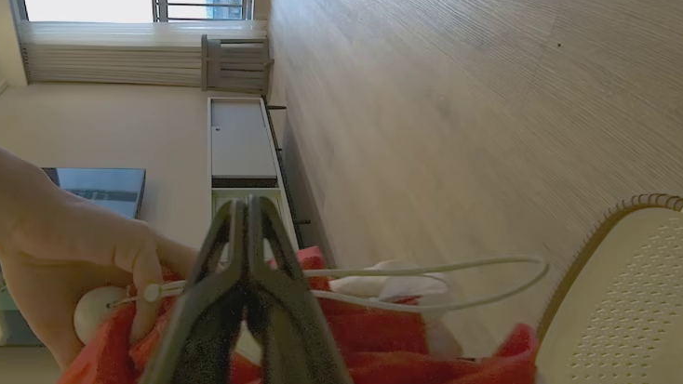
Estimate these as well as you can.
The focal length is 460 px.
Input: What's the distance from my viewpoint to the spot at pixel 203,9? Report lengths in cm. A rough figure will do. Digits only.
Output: 388
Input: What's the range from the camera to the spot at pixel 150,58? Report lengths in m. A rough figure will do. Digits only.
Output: 3.59
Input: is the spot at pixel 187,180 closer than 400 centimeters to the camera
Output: yes
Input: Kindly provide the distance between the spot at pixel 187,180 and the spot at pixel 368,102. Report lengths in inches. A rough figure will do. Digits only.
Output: 62
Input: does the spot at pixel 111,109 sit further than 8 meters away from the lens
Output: no
